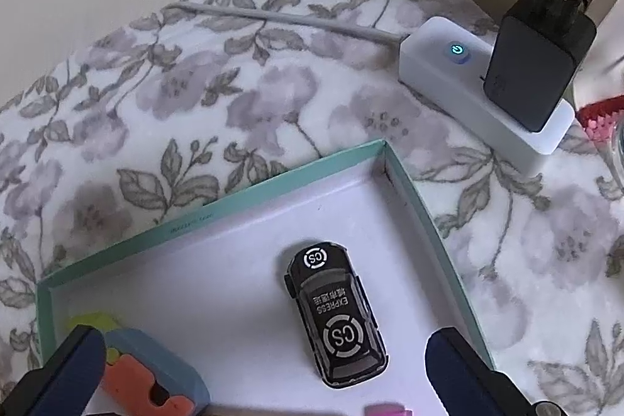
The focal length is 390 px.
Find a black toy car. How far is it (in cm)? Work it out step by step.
Location: (319, 278)
Opposite edges: (304, 325), (367, 301)
Size in pixels = sqrt((367 - 304)^2 + (325 - 301)^2) = 67 px
True size ≈ 3.1 cm
Distance from the camera = focal length * true size / size in pixels = 390 * 3.1 / 67 = 18.0 cm
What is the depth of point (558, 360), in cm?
15.0
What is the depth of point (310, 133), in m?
0.24
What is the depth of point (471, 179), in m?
0.20
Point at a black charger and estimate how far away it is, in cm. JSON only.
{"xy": [543, 39], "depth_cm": 12.1}
